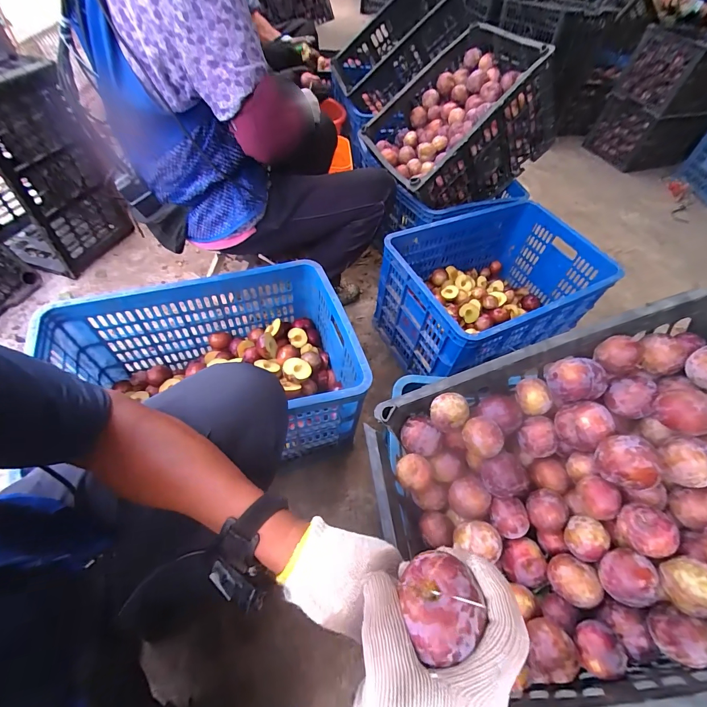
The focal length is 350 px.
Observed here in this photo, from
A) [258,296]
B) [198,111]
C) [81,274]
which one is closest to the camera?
[198,111]

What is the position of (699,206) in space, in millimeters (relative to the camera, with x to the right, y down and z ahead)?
(1744, -739, 1688)

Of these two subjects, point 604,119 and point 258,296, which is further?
point 604,119

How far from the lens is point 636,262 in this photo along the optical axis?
1.455m

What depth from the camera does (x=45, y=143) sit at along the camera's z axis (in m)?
0.987

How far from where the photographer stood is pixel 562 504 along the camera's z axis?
43.6cm

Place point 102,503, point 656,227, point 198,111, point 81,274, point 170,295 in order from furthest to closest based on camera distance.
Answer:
point 656,227 > point 81,274 > point 170,295 > point 198,111 > point 102,503

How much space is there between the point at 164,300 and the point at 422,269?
0.690m

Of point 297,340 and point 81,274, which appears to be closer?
point 297,340

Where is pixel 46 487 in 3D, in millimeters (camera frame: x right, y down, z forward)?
(-336, 146, 402)

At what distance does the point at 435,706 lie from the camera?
8.18 inches

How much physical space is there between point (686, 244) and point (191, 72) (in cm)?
204.8

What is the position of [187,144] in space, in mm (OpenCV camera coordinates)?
(-299, -380, 648)

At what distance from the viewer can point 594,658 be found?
358 millimetres

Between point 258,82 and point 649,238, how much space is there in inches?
70.31

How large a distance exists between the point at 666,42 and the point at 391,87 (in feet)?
4.362

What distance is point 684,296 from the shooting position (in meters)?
0.421

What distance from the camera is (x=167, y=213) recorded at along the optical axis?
30.08 inches

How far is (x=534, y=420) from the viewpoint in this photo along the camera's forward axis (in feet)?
1.593

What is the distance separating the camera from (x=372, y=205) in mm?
864

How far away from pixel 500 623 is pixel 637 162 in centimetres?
257.6

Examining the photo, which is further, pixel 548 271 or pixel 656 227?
pixel 656 227

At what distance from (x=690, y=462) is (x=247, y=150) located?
31.74 inches
